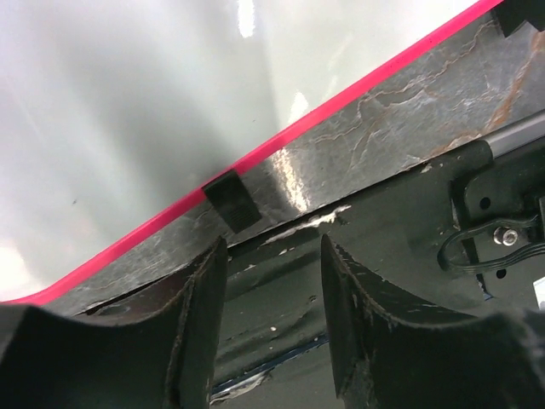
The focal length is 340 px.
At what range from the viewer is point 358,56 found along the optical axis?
11.7cm

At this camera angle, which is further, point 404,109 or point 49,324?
point 404,109

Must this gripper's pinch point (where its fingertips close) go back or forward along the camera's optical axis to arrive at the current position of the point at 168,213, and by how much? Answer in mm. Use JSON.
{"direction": "back", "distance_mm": 31}

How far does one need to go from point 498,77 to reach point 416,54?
0.071m

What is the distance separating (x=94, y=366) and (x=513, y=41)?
0.207 meters

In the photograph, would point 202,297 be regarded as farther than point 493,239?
No

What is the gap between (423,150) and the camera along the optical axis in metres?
0.162

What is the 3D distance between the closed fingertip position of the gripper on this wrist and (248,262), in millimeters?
14

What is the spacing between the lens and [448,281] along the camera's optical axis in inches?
6.88

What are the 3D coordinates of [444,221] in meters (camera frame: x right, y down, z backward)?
(0.085, 0.008, -0.169)

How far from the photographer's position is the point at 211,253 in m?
0.127

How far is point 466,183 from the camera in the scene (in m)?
0.159

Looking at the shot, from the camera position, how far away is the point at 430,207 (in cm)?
16.6

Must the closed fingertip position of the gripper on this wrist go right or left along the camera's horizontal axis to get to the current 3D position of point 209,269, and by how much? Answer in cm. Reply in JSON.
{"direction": "left", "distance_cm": 2.1}

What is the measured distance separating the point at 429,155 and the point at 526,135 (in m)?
0.056

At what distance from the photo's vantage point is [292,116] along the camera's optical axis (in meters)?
0.118

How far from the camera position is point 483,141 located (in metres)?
0.166

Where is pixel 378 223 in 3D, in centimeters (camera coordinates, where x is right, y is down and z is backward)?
(4.9, 0.9, -16.3)

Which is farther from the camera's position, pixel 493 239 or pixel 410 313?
pixel 493 239

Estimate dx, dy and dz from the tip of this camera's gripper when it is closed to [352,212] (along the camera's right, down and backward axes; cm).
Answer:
(3.8, -1.6, -1.0)

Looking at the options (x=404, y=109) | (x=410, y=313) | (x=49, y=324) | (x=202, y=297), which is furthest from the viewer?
(x=404, y=109)

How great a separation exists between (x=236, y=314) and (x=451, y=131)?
5.39 inches

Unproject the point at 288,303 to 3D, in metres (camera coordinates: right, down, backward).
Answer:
(0.005, 0.048, -0.162)

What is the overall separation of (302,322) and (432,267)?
73 millimetres

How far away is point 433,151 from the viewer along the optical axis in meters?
0.163

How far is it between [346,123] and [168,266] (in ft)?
0.337

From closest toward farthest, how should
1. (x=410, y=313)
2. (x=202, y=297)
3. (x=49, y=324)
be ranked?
(x=49, y=324)
(x=410, y=313)
(x=202, y=297)
